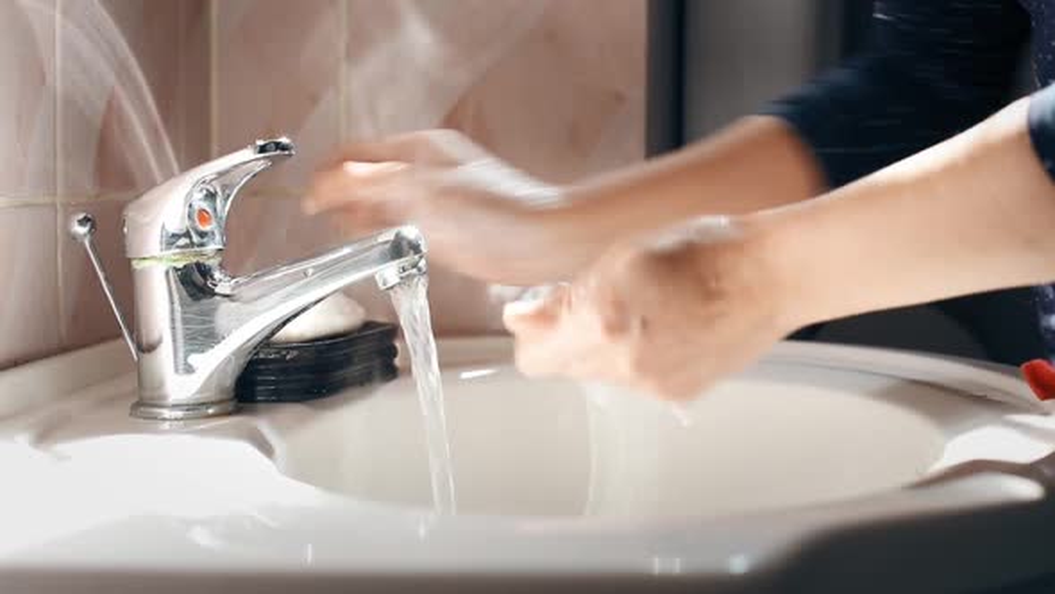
From the look of it, the chrome faucet is 90.0 cm from the camera.
The sink basin at pixel [628, 446] sits 105.0 cm from the camera.
The black soap dish at pixel [319, 365] and the sink basin at pixel [628, 446] are 19.1 cm apart.
The black soap dish has a depth from the camera of 97.0 cm.
Measured from the camera, the spot at pixel [1005, 219] is 74.0 cm away.
